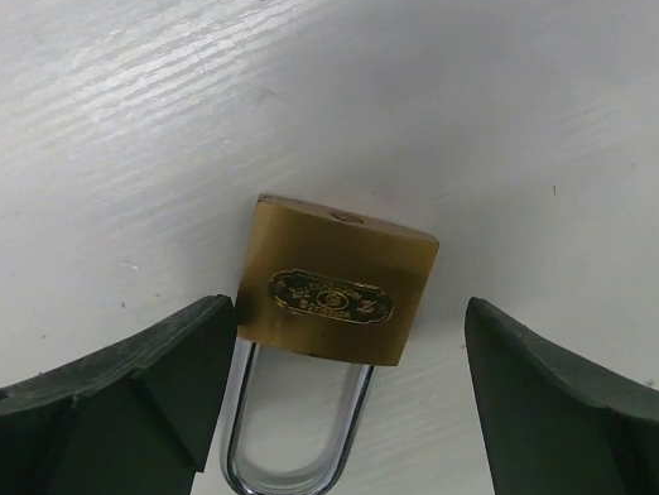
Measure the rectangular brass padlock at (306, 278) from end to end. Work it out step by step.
Real span ≈ 5.6 cm
Edge pixels: (245, 265), (418, 303)
Span in the image = sqrt((418 - 245)^2 + (303 - 265)^2) = 177 px
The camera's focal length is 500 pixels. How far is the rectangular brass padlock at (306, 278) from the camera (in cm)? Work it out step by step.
Depth = focal length * real span / span in the image = 500 * 5.6 / 177 = 15.8 cm
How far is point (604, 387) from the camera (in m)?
0.081
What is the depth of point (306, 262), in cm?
15.1
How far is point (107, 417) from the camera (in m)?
0.079
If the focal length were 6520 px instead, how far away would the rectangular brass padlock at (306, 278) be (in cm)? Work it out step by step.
Depth = focal length * real span / span in the image = 6520 * 5.6 / 177 = 206.3 cm
